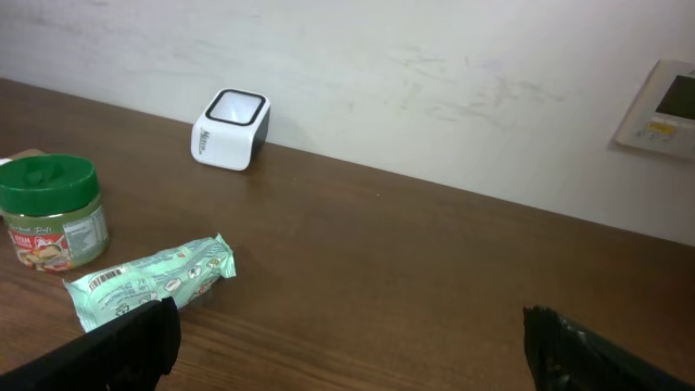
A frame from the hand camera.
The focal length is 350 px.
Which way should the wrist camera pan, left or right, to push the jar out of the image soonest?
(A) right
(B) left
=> (A) right
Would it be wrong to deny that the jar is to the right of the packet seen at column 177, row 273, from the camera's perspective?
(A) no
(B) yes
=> (A) no
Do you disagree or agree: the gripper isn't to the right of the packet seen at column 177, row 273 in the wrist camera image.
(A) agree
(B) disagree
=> (B) disagree
